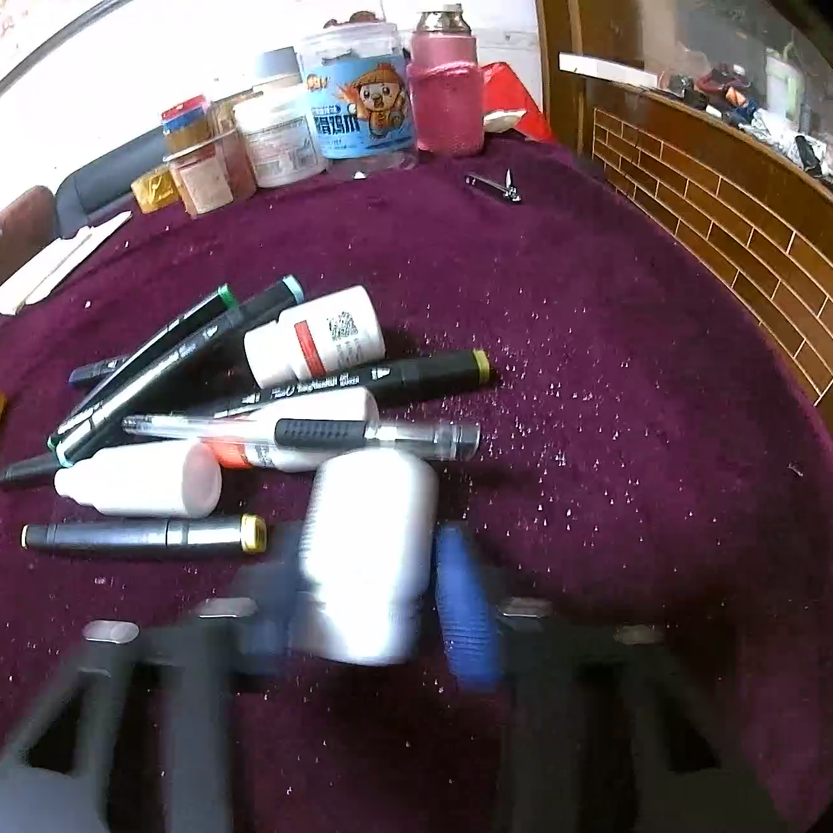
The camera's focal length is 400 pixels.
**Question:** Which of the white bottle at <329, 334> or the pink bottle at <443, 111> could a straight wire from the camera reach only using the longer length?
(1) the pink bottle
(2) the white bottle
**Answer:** 1

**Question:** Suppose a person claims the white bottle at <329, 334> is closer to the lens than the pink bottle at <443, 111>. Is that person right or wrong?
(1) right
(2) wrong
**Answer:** 1

